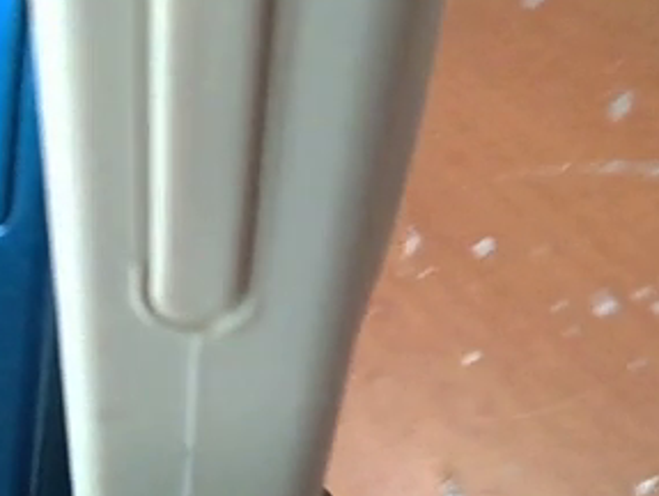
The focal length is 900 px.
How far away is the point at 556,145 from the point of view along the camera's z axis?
10.72 inches

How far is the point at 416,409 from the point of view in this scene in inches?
11.12

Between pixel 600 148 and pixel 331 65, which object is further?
pixel 600 148

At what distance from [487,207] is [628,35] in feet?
0.207

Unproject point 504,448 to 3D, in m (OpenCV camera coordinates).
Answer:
(0.049, 0.057, 0.263)

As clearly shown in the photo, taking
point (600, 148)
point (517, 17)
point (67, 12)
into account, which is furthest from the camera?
point (517, 17)

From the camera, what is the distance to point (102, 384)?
0.050 m

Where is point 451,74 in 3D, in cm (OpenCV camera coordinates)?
(3.9, -5.7, 30.0)

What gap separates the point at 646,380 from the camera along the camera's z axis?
244mm

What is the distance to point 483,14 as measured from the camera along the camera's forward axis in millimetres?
297

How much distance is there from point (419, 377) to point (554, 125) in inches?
3.40

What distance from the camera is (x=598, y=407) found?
250 millimetres

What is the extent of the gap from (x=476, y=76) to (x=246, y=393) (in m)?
0.258

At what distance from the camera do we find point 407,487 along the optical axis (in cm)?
27.9

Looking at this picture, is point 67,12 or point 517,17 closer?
point 67,12

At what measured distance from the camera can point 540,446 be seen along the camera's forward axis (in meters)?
0.257

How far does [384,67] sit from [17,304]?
0.094 feet

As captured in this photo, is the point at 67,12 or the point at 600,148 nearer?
the point at 67,12

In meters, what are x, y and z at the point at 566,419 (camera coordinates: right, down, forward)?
(0.063, 0.046, 0.254)

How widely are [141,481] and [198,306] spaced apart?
0.52 inches

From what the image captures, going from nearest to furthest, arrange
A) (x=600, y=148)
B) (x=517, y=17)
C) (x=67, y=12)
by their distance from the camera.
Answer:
(x=67, y=12) → (x=600, y=148) → (x=517, y=17)

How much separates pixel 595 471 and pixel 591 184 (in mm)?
78

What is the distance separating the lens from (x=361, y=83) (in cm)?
4.2
